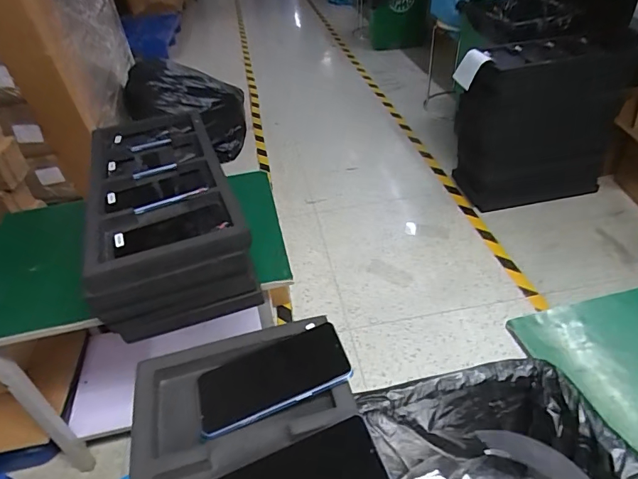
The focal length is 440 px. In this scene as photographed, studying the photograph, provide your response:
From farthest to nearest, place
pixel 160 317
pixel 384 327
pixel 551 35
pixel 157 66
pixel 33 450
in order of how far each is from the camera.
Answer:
1. pixel 157 66
2. pixel 551 35
3. pixel 384 327
4. pixel 33 450
5. pixel 160 317

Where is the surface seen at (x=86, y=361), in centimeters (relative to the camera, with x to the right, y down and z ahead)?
(-59.5, 31.2, 112.4)

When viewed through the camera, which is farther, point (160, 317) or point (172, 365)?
point (160, 317)

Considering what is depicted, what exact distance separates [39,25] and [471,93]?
4.611 feet

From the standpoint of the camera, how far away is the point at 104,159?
836 millimetres

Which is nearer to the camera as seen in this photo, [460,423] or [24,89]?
[460,423]

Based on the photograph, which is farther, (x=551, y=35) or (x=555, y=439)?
(x=551, y=35)

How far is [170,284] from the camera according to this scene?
61.1 cm

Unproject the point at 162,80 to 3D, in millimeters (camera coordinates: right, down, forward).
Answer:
(-740, -750, 2075)

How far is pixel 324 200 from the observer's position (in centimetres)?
180.0

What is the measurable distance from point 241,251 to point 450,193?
51.84 inches

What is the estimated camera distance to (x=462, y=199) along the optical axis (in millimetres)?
1709

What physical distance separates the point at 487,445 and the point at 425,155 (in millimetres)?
1662

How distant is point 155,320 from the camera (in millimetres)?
658

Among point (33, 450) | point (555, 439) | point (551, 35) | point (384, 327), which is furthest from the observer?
point (551, 35)

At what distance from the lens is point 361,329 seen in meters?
1.28

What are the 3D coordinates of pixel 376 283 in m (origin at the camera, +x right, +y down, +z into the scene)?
(0.187, 0.144, 1.422)

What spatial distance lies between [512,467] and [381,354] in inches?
26.59

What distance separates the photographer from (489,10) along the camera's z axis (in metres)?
1.60

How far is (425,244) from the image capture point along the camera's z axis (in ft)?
5.13

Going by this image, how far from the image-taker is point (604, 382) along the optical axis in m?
0.58

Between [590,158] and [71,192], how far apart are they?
6.130 ft

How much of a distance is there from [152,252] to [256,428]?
0.908 feet
